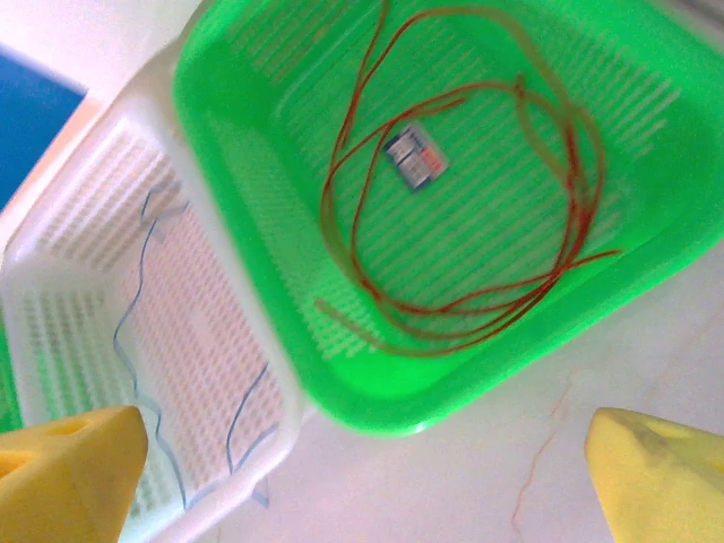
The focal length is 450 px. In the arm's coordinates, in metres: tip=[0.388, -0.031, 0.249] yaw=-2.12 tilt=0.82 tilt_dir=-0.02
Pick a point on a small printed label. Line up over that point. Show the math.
Small printed label: pixel (413, 153)
Going straight down, the gripper lands at: (530, 388)
Offset right in the image ~ -0.077 m
Offset up in the image ~ 0.183 m
Image right, in the arm's axes = (cos(yaw), sin(yaw)) = (cos(-2.12), sin(-2.12)) = (-0.522, -0.853)
Image up, in the arm's axes = (-sin(yaw), cos(yaw)) = (0.853, -0.522)
Move = offset right * image right + offset up * image up = -0.077 * (-0.522, -0.853) + 0.183 * (0.853, -0.522) = (0.196, -0.030) m
Goal = tip + move = (0.388, -0.031) + (0.196, -0.030) = (0.584, -0.061) m
Distance to move = sqrt(0.196**2 + (-0.030)**2) = 0.198 m
Already lined up (within 0.02 m)? 0.198 >= 0.02, so no
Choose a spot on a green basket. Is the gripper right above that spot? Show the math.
Green basket: pixel (267, 67)
Going straight down, the gripper lands at: (530, 388)
Offset right in the image ~ -0.209 m
Offset up in the image ~ 0.288 m
Image right, in the arm's axes = (cos(yaw), sin(yaw)) = (cos(-2.12), sin(-2.12)) = (-0.522, -0.853)
Image up, in the arm's axes = (-sin(yaw), cos(yaw)) = (0.853, -0.522)
Move = offset right * image right + offset up * image up = -0.209 * (-0.522, -0.853) + 0.288 * (0.853, -0.522) = (0.355, 0.028) m
Goal = tip + move = (0.388, -0.031) + (0.355, 0.028) = (0.743, -0.003) m
Distance to move = sqrt(0.355**2 + 0.028**2) = 0.356 m
Lined up (within 0.02 m)? 0.356 >= 0.02, so no
